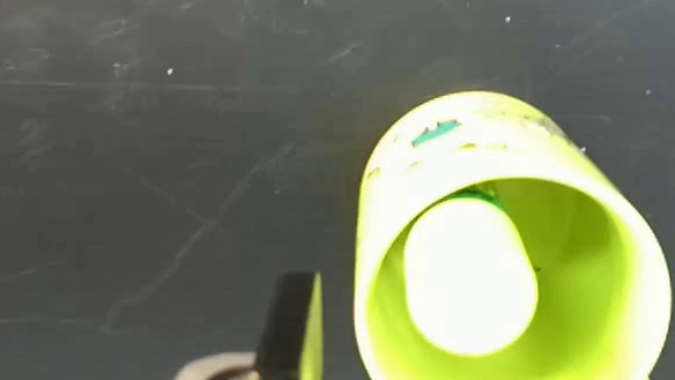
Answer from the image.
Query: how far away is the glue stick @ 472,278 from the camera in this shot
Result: 19.7 centimetres.
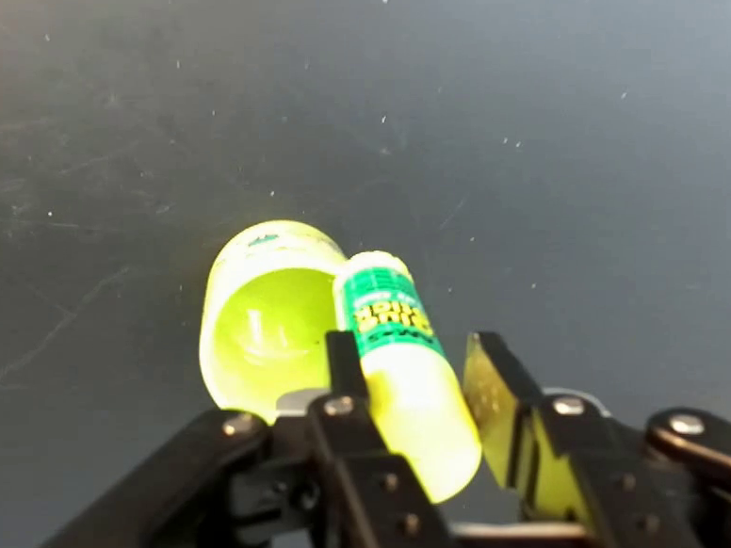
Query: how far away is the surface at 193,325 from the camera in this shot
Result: 38.8 centimetres.
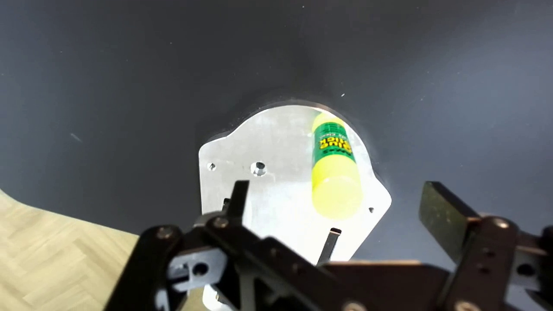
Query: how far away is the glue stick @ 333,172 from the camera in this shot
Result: 20.0 centimetres.
